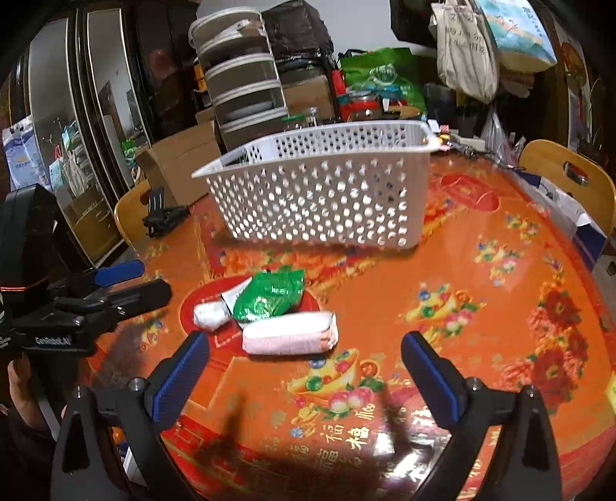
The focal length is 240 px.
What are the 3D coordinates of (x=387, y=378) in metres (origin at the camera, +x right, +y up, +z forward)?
(0.063, -0.087, 0.159)

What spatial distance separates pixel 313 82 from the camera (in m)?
0.843

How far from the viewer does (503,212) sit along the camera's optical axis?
10.93 inches

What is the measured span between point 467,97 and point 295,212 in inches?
43.61

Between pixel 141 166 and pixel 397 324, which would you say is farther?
pixel 141 166

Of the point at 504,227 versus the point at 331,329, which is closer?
the point at 331,329

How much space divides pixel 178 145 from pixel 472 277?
2.215 feet

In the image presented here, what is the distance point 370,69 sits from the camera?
82.4 centimetres

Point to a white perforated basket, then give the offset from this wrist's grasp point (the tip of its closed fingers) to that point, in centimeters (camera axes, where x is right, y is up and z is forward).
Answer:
(327, 193), offset (2.1, 10.8, 10.1)

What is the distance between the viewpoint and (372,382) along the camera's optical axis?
0.527 ft

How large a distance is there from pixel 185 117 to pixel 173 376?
1423 millimetres

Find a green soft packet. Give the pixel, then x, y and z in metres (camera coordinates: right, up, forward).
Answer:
(271, 296), at (-0.034, -0.032, 0.235)

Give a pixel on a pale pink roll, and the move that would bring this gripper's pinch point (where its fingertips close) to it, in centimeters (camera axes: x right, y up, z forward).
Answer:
(291, 332), offset (-1.2, -1.6, 5.0)

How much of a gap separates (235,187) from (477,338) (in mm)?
303

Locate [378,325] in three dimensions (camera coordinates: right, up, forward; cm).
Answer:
(6.5, -5.4, 19.9)

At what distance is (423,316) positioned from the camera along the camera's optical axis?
0.193m

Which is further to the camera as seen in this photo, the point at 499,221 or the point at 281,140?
the point at 281,140

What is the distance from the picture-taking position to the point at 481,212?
0.291 metres

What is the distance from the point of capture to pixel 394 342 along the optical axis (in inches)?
7.15

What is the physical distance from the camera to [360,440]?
0.127 meters
